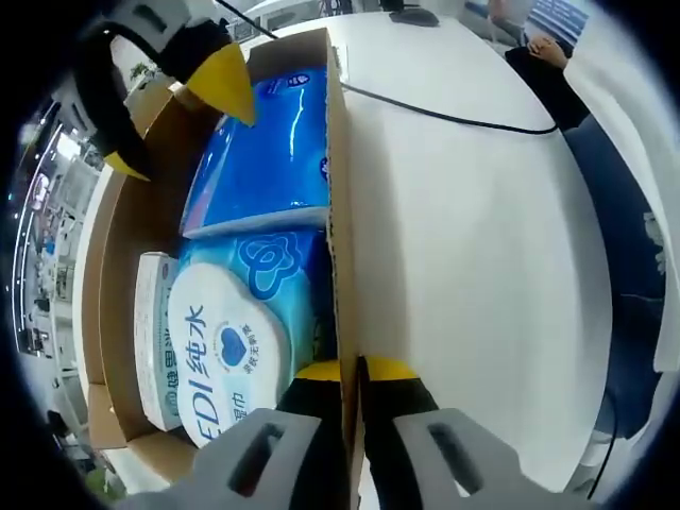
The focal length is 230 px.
Taking 20 cm as the threshold, is the white counter at (468, 245) beyond it from the camera?
Answer: No.
how far is it the surface at (453, 194) to the white counter at (468, 245)
(in centimeters)
Answer: 3.9
Straight-line distance, the surface at (283, 284) to the wipes pack at (238, 330) (centimeters)?
Answer: 2.8
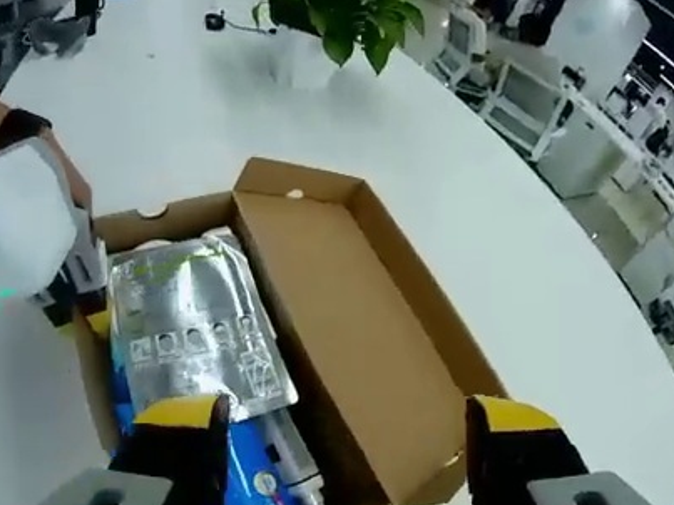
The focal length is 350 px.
Taking 23 cm as the threshold, is the surface at (556, 350) beyond it from the camera?
Answer: Yes.
how far is it the surface at (509, 390) to the surface at (582, 350)
(in centimeters)
Answer: 20.6
Straight-line distance, the surface at (556, 350) to the surface at (559, 163) (centimeters)?
Answer: 275.6
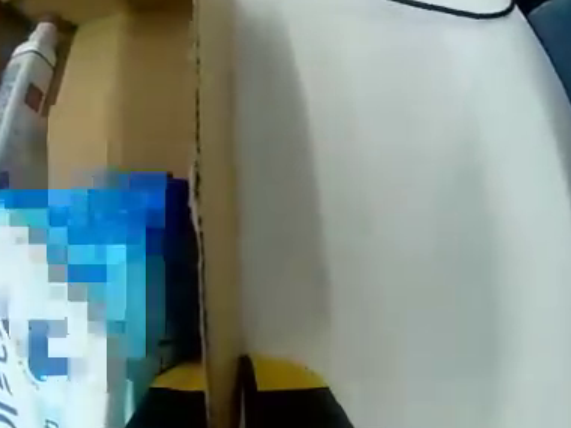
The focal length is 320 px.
Taking 33 cm as the threshold, is the surface at (465, 23) beyond it from the camera?
Answer: No.
how far is it the surface at (465, 23) to the blue pack at (57, 304)
(in centimeters)
Answer: 26.3
Straight-line distance, the white table at (410, 198) to the surface at (290, 174) (centimeters)?
Answer: 5.6
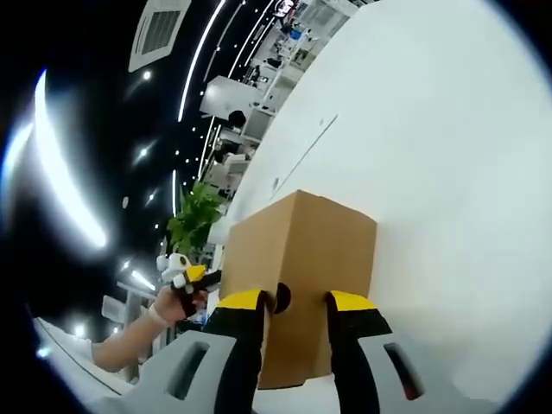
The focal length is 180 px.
Taking 140 cm as the threshold, is the green plant at (197, 220) beyond it from the camera?
Answer: No.
how far is it the box at (302, 246) to the green plant at (197, 220)
(in centimeters)
Answer: 72.3
Straight-line distance, the surface at (256, 57) to the surface at (151, 312) (centimeters)?
Answer: 639.8
